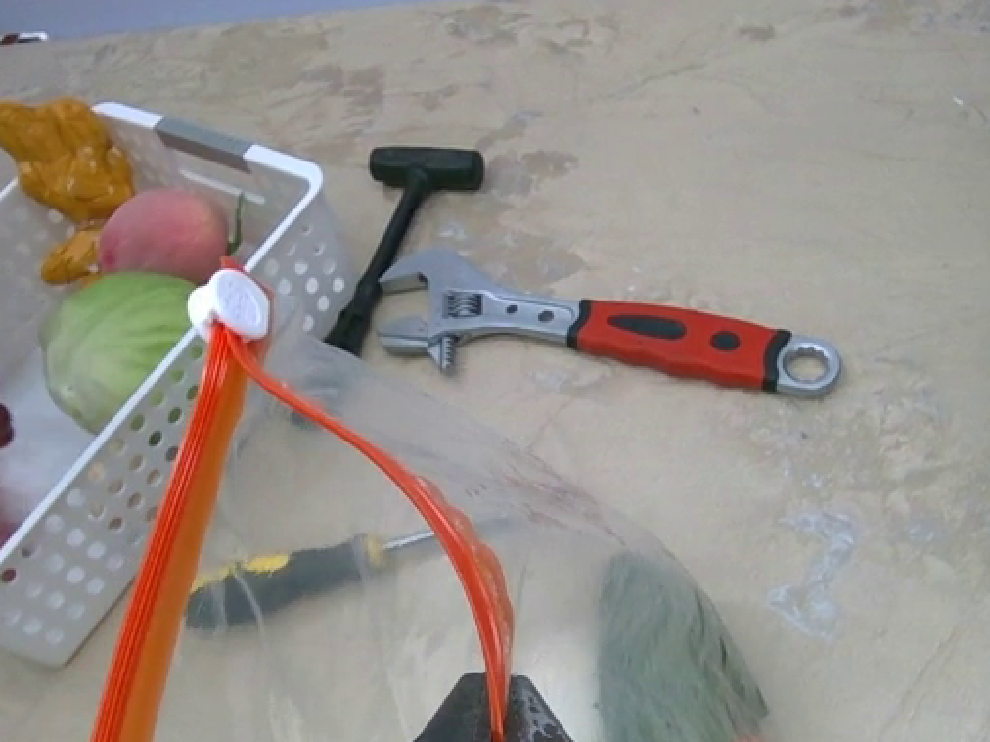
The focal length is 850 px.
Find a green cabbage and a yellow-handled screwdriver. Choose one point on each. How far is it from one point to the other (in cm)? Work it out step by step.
Green cabbage: at (112, 331), depth: about 41.3 cm
Yellow-handled screwdriver: at (261, 584), depth: about 42.7 cm
Offset across the image: about 14.3 cm
Depth offset = 42.7 - 41.3 = 1.4 cm
Straight-line distance = sqrt(offset across the image^2 + depth offset^2) = sqrt(14.3^2 + 1.4^2) = 14.4 cm
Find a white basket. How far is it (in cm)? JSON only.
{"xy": [53, 580], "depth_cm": 39.3}
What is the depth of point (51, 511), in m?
0.376
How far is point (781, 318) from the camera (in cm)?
43.2
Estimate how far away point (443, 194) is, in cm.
53.7
